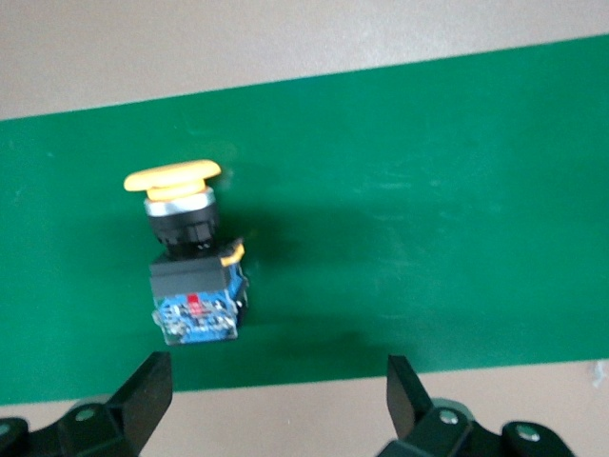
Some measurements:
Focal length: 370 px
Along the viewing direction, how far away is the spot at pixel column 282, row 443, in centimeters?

28.2 cm

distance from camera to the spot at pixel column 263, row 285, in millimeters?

181 mm

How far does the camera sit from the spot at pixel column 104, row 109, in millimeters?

167 mm

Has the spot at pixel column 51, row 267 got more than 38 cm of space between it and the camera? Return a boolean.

false

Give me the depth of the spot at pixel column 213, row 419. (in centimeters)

28.0 cm

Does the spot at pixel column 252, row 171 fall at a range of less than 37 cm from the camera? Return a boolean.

true

